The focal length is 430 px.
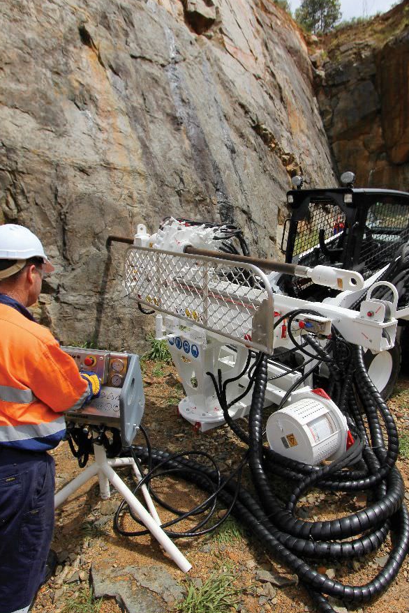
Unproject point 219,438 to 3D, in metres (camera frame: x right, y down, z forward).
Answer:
(0.13, 1.14, 3.65)

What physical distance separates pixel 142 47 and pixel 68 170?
282 centimetres

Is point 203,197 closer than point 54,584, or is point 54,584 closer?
point 54,584

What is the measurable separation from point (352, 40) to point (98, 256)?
1488 centimetres

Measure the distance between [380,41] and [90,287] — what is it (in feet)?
48.9

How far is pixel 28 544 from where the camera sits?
5.87 ft

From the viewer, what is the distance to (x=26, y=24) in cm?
496

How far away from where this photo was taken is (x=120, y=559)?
2.41 m

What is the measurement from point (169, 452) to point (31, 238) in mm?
2033

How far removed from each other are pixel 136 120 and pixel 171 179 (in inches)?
35.3

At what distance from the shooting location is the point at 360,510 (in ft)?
8.97

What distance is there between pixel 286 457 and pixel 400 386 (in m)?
2.42

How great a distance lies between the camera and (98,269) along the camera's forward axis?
5084mm

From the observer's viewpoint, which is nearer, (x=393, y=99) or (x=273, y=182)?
(x=273, y=182)

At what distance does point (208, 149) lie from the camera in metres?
6.96

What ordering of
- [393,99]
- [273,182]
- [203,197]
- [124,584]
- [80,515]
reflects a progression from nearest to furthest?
[124,584] < [80,515] < [203,197] < [273,182] < [393,99]

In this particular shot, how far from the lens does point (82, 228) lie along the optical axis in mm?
4994

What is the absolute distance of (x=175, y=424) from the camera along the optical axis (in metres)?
3.90

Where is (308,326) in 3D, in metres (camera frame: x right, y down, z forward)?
(0.69, 0.13, 2.77)

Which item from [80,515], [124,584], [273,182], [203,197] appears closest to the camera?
[124,584]

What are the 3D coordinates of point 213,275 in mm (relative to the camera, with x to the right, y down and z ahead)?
(69, -228, 3177)

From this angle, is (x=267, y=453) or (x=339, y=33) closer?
(x=267, y=453)

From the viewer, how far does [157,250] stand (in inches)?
134
